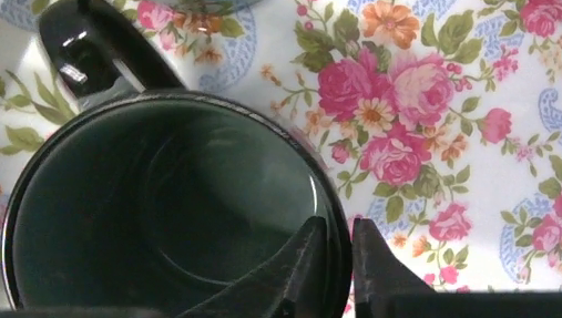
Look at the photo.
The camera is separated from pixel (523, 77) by 205 millimeters.
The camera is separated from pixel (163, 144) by 178 millimeters.
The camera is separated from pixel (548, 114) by 206 millimeters.
